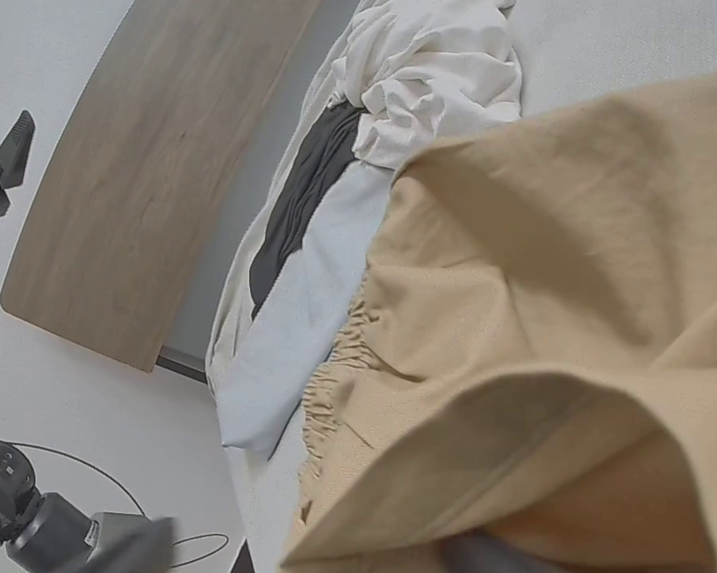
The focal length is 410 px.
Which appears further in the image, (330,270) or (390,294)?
(330,270)

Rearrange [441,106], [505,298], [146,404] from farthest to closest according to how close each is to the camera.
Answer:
[146,404], [441,106], [505,298]

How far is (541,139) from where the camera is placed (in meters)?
0.127

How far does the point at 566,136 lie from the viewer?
0.121m

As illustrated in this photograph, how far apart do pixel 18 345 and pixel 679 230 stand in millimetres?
1111

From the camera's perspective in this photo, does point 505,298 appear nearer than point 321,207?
Yes

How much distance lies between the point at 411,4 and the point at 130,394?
96.0cm

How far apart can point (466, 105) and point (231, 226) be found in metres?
0.746

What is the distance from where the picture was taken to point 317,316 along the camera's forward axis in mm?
364

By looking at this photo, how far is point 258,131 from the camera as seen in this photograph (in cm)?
90.6

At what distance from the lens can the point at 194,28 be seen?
809 mm

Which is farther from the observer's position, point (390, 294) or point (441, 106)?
point (441, 106)

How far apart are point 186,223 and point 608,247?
0.856 metres

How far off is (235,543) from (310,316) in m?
1.049

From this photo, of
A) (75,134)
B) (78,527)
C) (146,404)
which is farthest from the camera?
(146,404)

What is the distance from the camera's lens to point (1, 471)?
0.272m

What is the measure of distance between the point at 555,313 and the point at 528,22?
23.7 cm

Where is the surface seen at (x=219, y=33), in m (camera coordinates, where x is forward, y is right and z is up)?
(0.829, -0.301, 0.583)

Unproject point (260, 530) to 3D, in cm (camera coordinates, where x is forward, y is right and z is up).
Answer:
(31.8, -8.2, -21.3)

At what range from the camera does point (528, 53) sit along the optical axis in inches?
9.86

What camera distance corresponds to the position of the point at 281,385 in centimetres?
35.5

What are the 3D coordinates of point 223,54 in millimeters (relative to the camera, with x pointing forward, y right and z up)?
(835, -293, 530)

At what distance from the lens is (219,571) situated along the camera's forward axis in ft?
3.459
